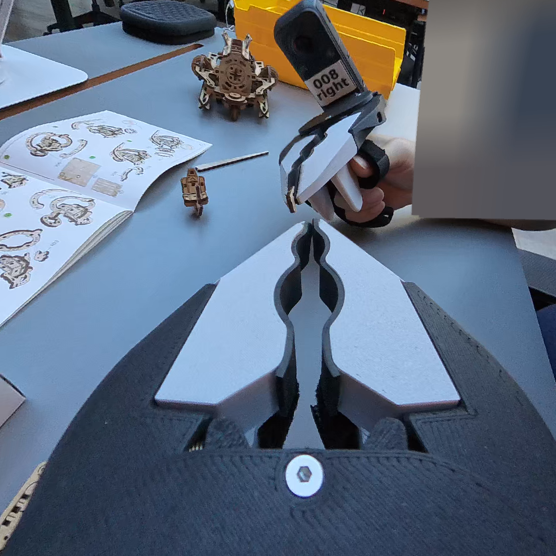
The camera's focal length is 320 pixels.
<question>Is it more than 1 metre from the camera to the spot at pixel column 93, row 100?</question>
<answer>Nope.</answer>
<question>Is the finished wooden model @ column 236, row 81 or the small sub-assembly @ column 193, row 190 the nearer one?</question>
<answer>Of the two, the finished wooden model @ column 236, row 81 and the small sub-assembly @ column 193, row 190, the one nearest the camera is the small sub-assembly.</answer>
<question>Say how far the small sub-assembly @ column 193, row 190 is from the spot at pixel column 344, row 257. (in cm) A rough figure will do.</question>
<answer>The spot at pixel column 344, row 257 lies at a distance from the small sub-assembly @ column 193, row 190 of about 23 centimetres.</answer>
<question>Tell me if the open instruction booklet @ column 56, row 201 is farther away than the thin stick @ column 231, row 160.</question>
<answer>Nope.</answer>
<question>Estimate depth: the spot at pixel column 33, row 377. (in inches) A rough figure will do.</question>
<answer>Measured from the camera, the spot at pixel column 33, row 377 is 8 inches away.</answer>
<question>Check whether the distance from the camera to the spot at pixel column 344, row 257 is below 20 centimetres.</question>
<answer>Yep.</answer>
